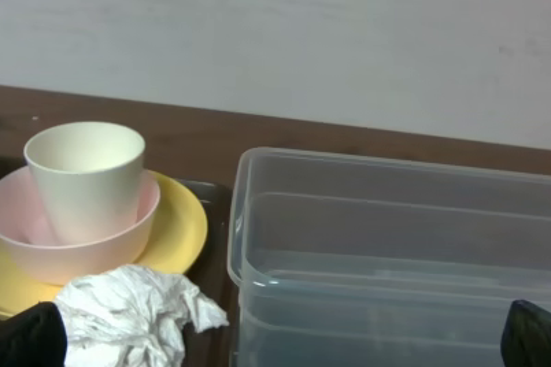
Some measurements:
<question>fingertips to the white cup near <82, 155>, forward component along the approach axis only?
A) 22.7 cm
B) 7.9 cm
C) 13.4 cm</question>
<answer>A</answer>
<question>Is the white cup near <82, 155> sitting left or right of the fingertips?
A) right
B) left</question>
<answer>B</answer>
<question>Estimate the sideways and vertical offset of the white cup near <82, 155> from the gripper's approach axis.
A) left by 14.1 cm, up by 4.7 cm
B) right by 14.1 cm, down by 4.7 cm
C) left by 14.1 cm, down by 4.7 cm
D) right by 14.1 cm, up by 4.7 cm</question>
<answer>C</answer>
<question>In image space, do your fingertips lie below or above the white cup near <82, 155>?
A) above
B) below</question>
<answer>B</answer>
